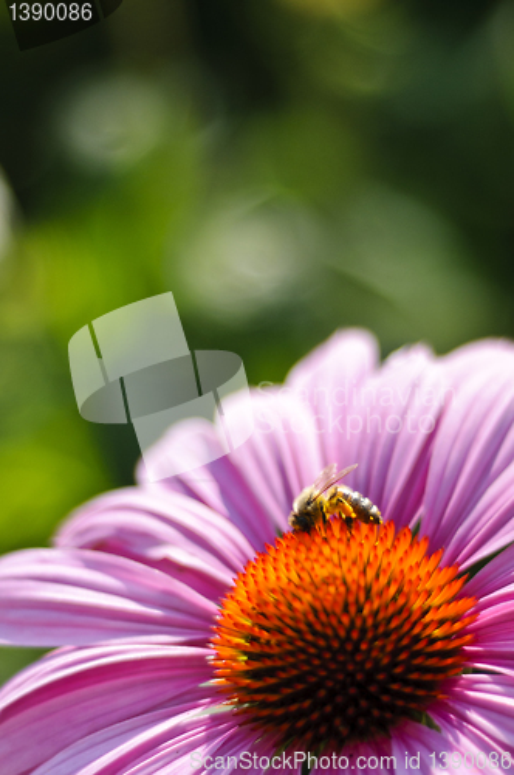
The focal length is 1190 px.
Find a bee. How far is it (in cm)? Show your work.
Position in the image: (332, 502)
Edge pixels: (293, 506), (370, 501)
Size in the image = √((370 − 293)² + (506 − 501)²) = 77 px
True size ≈ 1.1 cm
Depth = focal length × true size ÷ size in the image = 1190 × 1.1 ÷ 77 = 17.0 cm
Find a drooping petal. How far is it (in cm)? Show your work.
Position in the image: (163, 535)
Edge pixels: (71, 515), (248, 558)
Size in the image = √((248 − 71)² + (558 − 515)²) = 182 px
True size ≈ 2.8 cm
Depth = focal length × true size ÷ size in the image = 1190 × 2.8 ÷ 182 = 18.3 cm
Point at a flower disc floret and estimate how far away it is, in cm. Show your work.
Position in the image: (339, 634)
Edge pixels: (215, 675), (460, 591)
Size in the image = √((460 − 215)² + (675 − 591)²) = 259 px
True size ≈ 3.5 cm
Depth = focal length × true size ÷ size in the image = 1190 × 3.5 ÷ 259 = 16.1 cm
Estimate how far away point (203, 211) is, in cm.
23.0
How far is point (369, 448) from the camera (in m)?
0.191
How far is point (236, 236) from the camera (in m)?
0.227
